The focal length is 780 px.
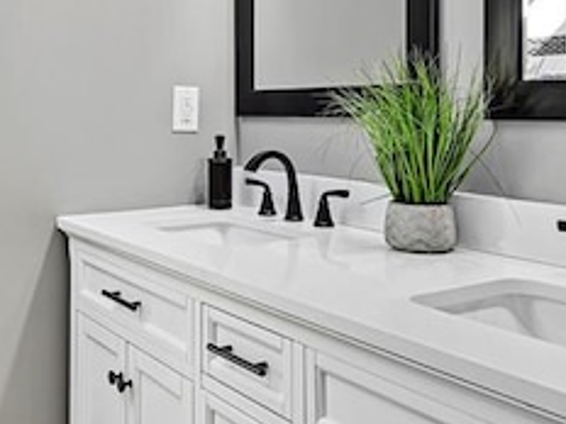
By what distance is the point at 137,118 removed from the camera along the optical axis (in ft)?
6.58

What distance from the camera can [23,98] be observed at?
180cm

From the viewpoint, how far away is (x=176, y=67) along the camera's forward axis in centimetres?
207

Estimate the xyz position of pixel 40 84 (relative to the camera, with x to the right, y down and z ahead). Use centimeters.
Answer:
(-59, -31, 182)

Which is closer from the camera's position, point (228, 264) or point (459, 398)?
point (459, 398)

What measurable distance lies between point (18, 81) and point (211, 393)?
2.95 feet

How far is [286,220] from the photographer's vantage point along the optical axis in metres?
1.93

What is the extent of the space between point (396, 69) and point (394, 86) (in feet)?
0.45

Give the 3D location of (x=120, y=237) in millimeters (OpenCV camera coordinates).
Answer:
(-345, 52, 1623)

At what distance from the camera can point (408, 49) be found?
5.70 ft

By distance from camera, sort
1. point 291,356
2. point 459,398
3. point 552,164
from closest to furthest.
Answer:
point 459,398, point 291,356, point 552,164

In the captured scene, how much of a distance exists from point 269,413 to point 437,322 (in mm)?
353

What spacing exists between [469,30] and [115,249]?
2.86 ft

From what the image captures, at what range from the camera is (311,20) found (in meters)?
1.97

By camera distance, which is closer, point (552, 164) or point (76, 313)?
point (552, 164)

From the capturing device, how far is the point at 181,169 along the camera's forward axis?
2.12 m

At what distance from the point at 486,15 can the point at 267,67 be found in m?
0.68

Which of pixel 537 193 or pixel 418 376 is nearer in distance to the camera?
pixel 418 376

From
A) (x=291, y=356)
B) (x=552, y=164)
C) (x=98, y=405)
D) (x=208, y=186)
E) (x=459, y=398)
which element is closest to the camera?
(x=459, y=398)

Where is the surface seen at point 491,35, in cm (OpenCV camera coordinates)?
(41, -36, 157)

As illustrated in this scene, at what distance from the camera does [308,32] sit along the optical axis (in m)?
1.98

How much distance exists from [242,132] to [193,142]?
0.51ft

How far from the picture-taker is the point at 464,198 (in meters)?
1.61
